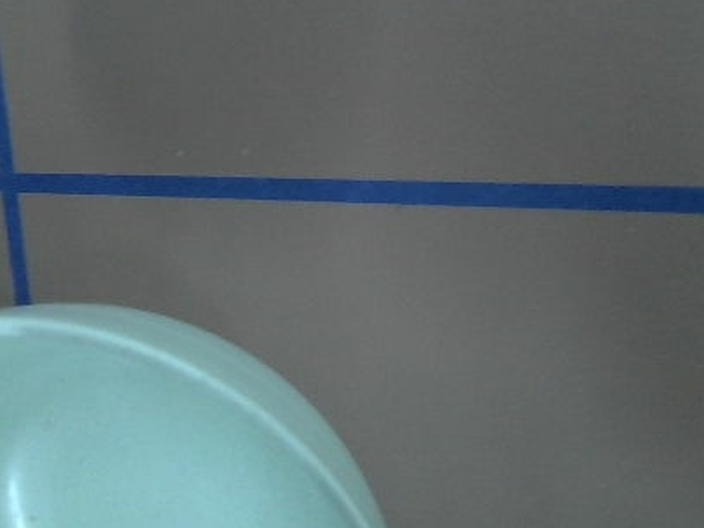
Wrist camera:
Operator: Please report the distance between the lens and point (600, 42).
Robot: 288 mm.
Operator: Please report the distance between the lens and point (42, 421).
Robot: 188 mm.
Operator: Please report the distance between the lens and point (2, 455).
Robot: 187 mm.
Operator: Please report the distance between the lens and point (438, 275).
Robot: 329 mm.
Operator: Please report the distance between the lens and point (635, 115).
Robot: 291 mm.
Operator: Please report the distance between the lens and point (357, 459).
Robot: 359 mm.
